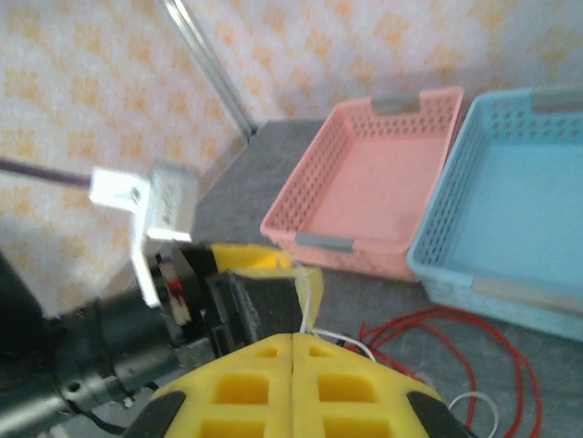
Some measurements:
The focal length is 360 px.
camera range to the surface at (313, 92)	74.3 cm.
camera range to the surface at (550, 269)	37.0 cm.
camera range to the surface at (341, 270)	48.8 cm.
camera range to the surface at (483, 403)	32.2 cm.
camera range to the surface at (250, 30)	70.6 cm.
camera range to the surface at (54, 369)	17.9 cm.
